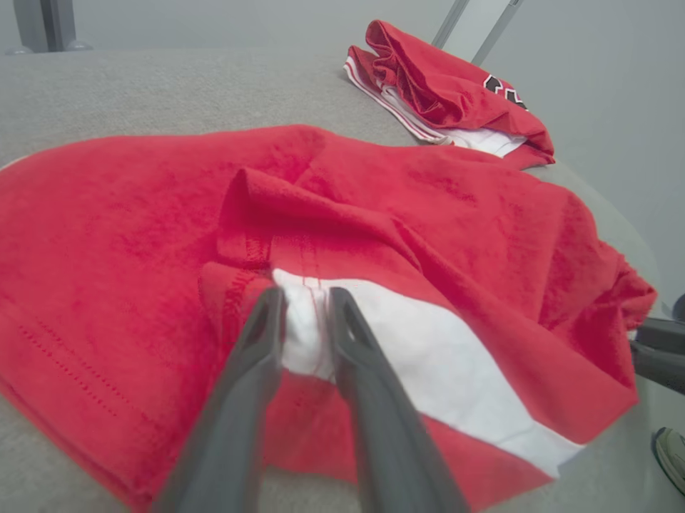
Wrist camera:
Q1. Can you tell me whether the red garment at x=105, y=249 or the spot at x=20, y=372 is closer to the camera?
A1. The spot at x=20, y=372

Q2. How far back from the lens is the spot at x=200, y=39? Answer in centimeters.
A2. 58.3 cm

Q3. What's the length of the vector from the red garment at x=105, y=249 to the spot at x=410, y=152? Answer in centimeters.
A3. 17.2 cm

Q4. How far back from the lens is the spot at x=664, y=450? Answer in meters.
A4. 0.230 m

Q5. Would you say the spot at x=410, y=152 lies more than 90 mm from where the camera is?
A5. Yep

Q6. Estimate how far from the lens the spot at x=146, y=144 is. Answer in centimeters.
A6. 15.0 cm

